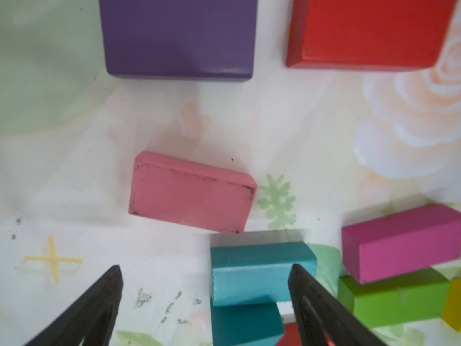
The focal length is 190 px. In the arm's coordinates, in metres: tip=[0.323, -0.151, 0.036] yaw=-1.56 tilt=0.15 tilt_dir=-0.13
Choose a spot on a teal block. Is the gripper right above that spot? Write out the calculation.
Teal block: at (251, 270)
Going straight down, the gripper lands at: (207, 239)
Offset right in the picture ≈ 0.025 m
Offset up in the picture ≈ -0.009 m
Picture right, in the arm's axes = (cos(yaw), sin(yaw)) = (cos(-1.56), sin(-1.56)) = (0.011, -1.000)
Picture up, in the arm's axes = (-sin(yaw), cos(yaw)) = (1.000, 0.011)
Move = offset right × picture right + offset up × picture up = 0.025 × (0.011, -1.000) + (-0.009) × (1.000, 0.011) = (-0.009, -0.025) m
Goal = tip + move = (0.323, -0.151) + (-0.009, -0.025) = (0.314, -0.176) m
Distance to move = √((-0.009)² + (-0.025)²) = 0.027 m
Lined up (within 0.02 m)? 0.027 ≥ 0.02, so no
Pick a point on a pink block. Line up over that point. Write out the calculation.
Pink block: at (184, 192)
Going straight down, the gripper lands at: (207, 239)
Offset right in the picture ≈ -0.012 m
Offset up in the picture ≈ 0.037 m
Picture right, in the arm's axes = (cos(yaw), sin(yaw)) = (cos(-1.56), sin(-1.56)) = (0.011, -1.000)
Picture up, in the arm's axes = (-sin(yaw), cos(yaw)) = (1.000, 0.011)
Move = offset right × picture right + offset up × picture up = -0.012 × (0.011, -1.000) + 0.037 × (1.000, 0.011) = (0.037, 0.012) m
Goal = tip + move = (0.323, -0.151) + (0.037, 0.012) = (0.360, -0.139) m
Distance to move = √(0.037² + 0.012²) = 0.039 m
Lined up already (within 0.02 m)? 0.039 ≥ 0.02, so no
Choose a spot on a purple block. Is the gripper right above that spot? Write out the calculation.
Purple block: at (165, 39)
Going straight down, the gripper lands at: (207, 239)
Offset right in the picture ≈ -0.016 m
Offset up in the picture ≈ 0.099 m
Picture right, in the arm's axes = (cos(yaw), sin(yaw)) = (cos(-1.56), sin(-1.56)) = (0.011, -1.000)
Picture up, in the arm's axes = (-sin(yaw), cos(yaw)) = (1.000, 0.011)
Move = offset right × picture right + offset up × picture up = -0.016 × (0.011, -1.000) + 0.099 × (1.000, 0.011) = (0.099, 0.017) m
Goal = tip + move = (0.323, -0.151) + (0.099, 0.017) = (0.422, -0.134) m
Distance to move = √(0.099² + 0.017²) = 0.100 m
Lined up (within 0.02 m)? 0.100 ≥ 0.02, so no
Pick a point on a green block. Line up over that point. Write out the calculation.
Green block: at (405, 298)
Going straight down, the gripper lands at: (207, 239)
Offset right in the picture ≈ 0.126 m
Offset up in the picture ≈ -0.037 m
Picture right, in the arm's axes = (cos(yaw), sin(yaw)) = (cos(-1.56), sin(-1.56)) = (0.011, -1.000)
Picture up, in the arm's axes = (-sin(yaw), cos(yaw)) = (1.000, 0.011)
Move = offset right × picture right + offset up × picture up = 0.126 × (0.011, -1.000) + (-0.037) × (1.000, 0.011) = (-0.036, -0.126) m
Goal = tip + move = (0.323, -0.151) + (-0.036, -0.126) = (0.287, -0.277) m
Distance to move = √((-0.036)² + (-0.126)²) = 0.131 m
Lined up already (within 0.02 m)? 0.131 ≥ 0.02, so no
